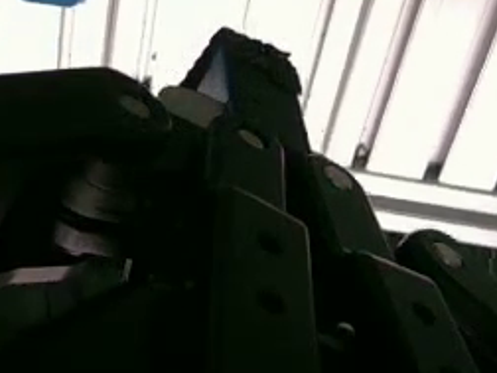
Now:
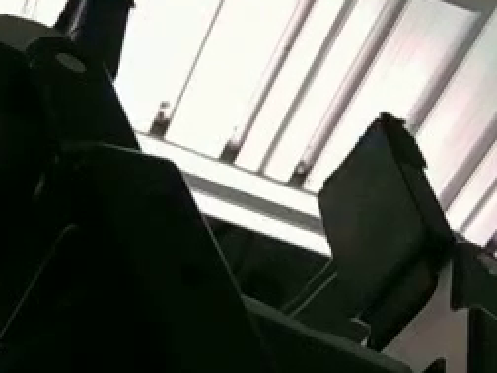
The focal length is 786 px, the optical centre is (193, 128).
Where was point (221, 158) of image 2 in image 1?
hidden
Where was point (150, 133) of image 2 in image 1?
hidden
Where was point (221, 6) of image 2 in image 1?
[249, 6]
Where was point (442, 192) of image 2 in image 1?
out of view
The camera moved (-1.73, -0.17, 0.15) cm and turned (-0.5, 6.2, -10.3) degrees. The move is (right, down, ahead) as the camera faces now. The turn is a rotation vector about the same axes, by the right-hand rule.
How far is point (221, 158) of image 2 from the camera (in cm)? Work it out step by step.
Same point in image 1: hidden, so can't triangulate
Depth ≈ 42.2 cm
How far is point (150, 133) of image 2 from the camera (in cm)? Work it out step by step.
Same point in image 1: hidden, so can't triangulate
Depth ≈ 41.6 cm
